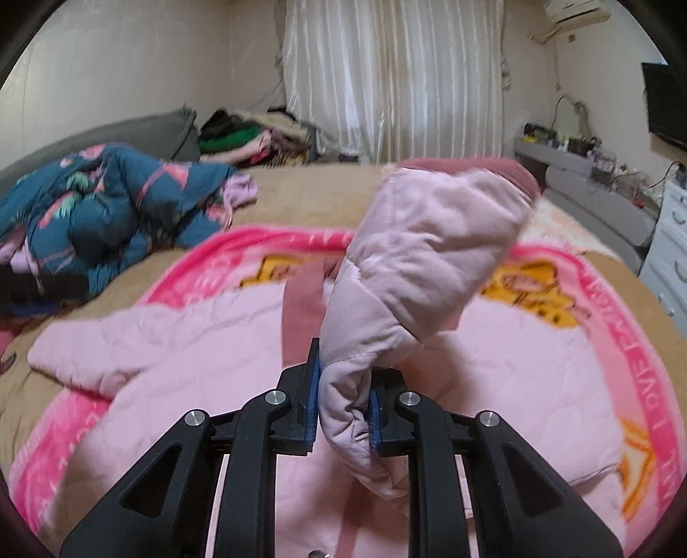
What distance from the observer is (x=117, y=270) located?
54.5 centimetres

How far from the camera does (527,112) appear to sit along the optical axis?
173.6 cm

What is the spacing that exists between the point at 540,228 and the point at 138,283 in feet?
3.495

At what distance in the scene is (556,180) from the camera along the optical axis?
1.388m

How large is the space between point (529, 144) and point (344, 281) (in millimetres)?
2698

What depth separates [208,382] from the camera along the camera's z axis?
9.30 inches

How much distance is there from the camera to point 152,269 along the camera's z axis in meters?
0.550

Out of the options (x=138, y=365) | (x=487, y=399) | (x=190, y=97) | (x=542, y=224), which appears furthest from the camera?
(x=190, y=97)

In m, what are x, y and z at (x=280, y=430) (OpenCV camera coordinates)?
(-0.017, 0.042, 0.065)

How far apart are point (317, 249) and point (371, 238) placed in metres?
0.399

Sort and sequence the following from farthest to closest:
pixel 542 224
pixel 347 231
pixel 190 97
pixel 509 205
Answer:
pixel 190 97
pixel 542 224
pixel 347 231
pixel 509 205

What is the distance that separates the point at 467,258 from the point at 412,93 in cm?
256.9

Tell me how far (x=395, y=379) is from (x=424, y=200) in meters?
0.065

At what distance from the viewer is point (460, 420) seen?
68mm

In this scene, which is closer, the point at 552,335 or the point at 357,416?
the point at 357,416

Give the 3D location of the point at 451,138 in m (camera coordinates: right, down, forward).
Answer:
(1.056, -1.370, 2.094)

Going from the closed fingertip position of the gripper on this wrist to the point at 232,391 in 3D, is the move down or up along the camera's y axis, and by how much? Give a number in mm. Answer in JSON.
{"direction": "down", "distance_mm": 72}

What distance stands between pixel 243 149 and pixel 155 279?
1496 millimetres

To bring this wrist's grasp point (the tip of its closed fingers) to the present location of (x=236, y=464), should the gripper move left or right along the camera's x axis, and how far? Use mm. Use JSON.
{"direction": "left", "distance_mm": 26}

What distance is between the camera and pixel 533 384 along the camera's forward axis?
7.67 inches

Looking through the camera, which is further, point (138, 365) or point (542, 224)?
point (542, 224)

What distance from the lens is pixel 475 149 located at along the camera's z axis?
208.7cm

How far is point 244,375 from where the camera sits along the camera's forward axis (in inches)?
9.74

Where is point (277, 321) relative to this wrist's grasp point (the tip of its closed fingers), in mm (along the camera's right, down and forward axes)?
(-79, 12, 182)

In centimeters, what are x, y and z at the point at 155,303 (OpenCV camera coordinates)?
(-35.1, 4.1, 40.7)

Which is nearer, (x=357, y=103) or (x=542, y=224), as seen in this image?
(x=542, y=224)

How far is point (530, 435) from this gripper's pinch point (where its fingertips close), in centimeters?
19.0
